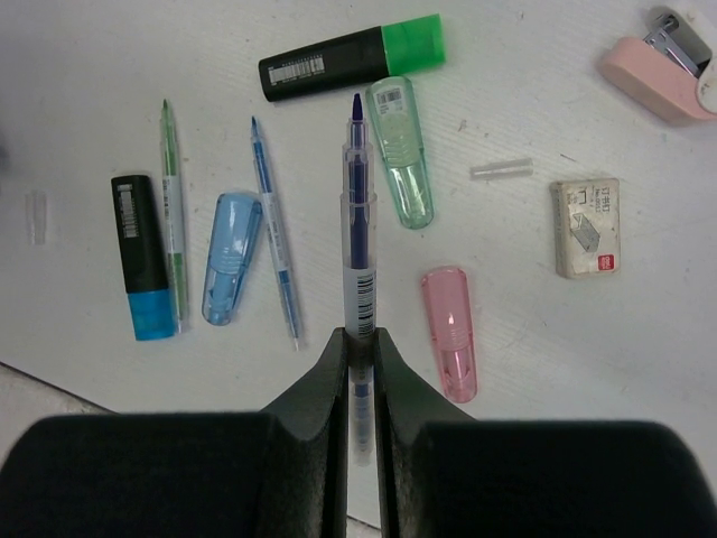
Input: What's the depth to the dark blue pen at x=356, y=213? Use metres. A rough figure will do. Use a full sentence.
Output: Measured from the camera, the dark blue pen at x=356, y=213 is 0.12 metres away.
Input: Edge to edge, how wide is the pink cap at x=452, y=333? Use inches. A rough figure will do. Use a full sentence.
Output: The pink cap at x=452, y=333 is roughly 1 inch across.
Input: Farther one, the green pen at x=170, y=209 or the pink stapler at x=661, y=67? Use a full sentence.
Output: Ranking the green pen at x=170, y=209 and the pink stapler at x=661, y=67 by depth, the farther comes out as the green pen.
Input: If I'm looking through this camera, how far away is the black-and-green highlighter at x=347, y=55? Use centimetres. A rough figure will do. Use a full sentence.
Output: In this image, the depth of the black-and-green highlighter at x=347, y=55 is roughly 24 centimetres.
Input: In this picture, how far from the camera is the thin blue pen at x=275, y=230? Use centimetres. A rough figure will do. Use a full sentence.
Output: The range from the camera to the thin blue pen at x=275, y=230 is 27 centimetres.
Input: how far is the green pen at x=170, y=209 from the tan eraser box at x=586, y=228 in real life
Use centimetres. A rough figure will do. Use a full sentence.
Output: The straight-line distance between the tan eraser box at x=586, y=228 and the green pen at x=170, y=209 is 25 centimetres.
